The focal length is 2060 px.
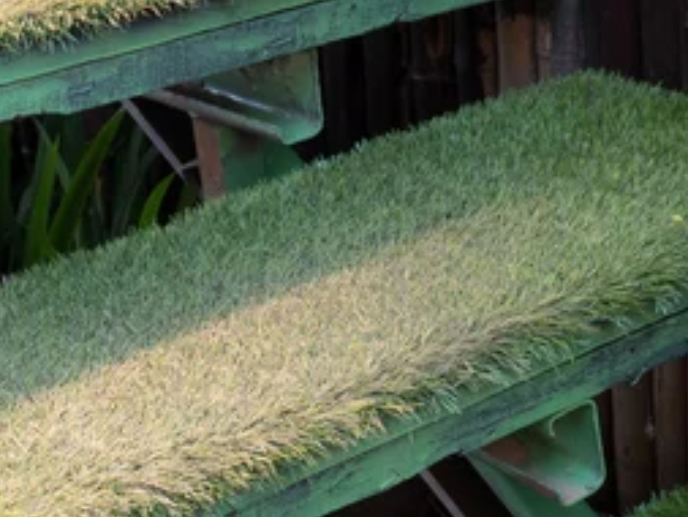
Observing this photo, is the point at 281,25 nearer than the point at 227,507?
No

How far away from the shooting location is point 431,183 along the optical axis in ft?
6.91

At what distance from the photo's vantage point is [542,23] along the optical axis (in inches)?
95.9

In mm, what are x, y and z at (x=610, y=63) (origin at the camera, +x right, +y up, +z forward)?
(298, 218, 2359)

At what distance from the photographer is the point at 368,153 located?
7.24 ft

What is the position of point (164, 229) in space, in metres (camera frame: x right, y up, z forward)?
(-0.18, 0.03, 2.08)

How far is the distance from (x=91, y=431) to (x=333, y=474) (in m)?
0.21

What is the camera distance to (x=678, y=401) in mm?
2398

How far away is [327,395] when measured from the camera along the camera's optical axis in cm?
172

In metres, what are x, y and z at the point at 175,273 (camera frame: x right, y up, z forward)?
(-0.16, -0.01, 1.98)

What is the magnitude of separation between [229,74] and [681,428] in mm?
659

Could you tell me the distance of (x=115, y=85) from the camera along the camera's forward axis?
2081 mm

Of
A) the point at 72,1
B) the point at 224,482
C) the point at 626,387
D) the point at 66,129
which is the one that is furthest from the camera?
the point at 66,129

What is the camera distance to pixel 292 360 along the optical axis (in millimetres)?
1776

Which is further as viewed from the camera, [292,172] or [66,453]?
[292,172]

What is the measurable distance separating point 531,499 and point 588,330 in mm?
298

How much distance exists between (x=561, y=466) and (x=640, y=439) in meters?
0.47

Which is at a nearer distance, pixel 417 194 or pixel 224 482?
pixel 224 482

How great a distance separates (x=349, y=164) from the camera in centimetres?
218

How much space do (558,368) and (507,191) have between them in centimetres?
26

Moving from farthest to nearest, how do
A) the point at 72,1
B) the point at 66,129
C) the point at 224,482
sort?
the point at 66,129 > the point at 72,1 > the point at 224,482

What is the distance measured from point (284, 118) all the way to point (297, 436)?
679 millimetres

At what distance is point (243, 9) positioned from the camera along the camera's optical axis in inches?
84.2
